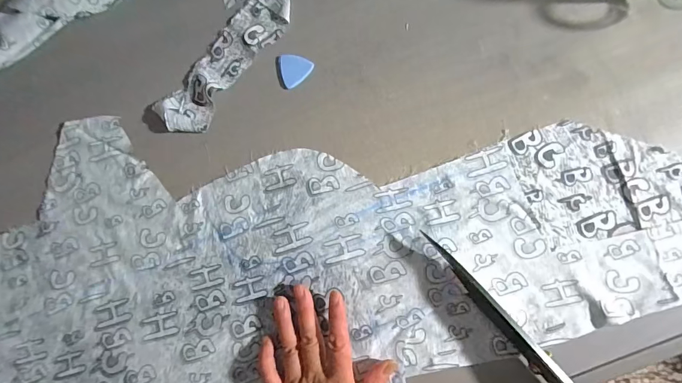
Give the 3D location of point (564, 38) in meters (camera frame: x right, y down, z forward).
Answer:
(0.231, -0.158, 0.403)

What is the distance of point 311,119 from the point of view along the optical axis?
42.2 centimetres

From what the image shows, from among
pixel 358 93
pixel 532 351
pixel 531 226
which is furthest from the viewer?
pixel 358 93

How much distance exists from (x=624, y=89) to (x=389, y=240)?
276 mm

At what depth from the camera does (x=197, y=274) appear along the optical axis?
413 mm

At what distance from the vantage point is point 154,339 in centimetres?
40.9

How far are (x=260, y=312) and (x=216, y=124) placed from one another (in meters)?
0.207

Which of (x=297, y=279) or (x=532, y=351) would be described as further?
(x=297, y=279)

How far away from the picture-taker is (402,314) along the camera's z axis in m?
0.386

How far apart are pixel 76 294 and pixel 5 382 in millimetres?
119

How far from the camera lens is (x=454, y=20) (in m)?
0.409

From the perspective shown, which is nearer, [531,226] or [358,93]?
[531,226]

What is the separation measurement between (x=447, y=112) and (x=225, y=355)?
1.104 feet

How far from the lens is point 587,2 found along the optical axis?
405 millimetres

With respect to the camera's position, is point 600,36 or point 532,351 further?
point 600,36

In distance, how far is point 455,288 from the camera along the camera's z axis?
14.90 inches

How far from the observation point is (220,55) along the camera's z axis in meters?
0.442

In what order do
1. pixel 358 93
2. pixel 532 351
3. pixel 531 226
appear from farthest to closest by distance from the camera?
pixel 358 93 → pixel 531 226 → pixel 532 351

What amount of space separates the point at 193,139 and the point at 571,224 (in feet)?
1.305

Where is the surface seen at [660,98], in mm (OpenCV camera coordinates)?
(312, -91, 383)

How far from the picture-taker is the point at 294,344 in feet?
1.239

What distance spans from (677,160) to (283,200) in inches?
15.28

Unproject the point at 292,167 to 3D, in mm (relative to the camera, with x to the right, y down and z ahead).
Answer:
(-51, -25, 415)
